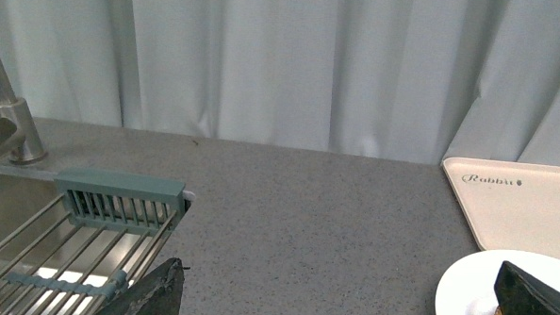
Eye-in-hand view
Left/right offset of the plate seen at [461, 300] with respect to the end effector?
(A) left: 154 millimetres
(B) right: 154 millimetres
B

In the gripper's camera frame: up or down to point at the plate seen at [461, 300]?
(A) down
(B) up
A

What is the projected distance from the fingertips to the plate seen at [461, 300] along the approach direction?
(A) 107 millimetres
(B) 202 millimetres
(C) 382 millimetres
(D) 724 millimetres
B

